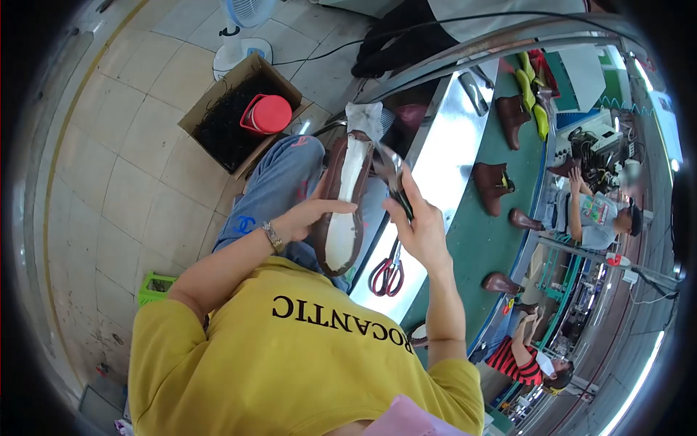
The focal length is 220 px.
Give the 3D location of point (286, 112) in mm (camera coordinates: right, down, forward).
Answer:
(-232, -399, 730)

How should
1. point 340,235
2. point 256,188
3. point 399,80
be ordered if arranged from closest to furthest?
point 340,235 < point 256,188 < point 399,80

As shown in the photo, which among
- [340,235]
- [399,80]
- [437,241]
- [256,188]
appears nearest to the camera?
[437,241]

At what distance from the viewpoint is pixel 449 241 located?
723mm

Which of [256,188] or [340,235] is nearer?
[340,235]

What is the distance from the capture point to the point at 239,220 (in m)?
0.446

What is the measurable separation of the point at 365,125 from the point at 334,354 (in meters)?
0.782

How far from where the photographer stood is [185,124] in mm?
645

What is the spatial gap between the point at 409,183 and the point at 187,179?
1.139 meters

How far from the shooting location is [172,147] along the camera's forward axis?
0.841 meters

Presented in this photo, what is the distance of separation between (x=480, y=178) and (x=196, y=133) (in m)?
1.171

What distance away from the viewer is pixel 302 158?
18.43 inches

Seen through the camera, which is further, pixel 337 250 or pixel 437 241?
pixel 337 250

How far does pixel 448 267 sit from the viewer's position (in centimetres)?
30.0

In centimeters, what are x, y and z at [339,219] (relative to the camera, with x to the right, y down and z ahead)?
(-1.6, -0.2, 37.6)

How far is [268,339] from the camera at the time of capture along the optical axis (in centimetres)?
15.9

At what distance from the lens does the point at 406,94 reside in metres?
1.096

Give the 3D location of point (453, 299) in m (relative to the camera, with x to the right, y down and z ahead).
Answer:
(0.172, 0.130, 0.322)

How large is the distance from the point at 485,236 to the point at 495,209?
122 mm

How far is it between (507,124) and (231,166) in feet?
4.057

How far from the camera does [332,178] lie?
370 mm

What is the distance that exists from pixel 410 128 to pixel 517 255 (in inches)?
36.25
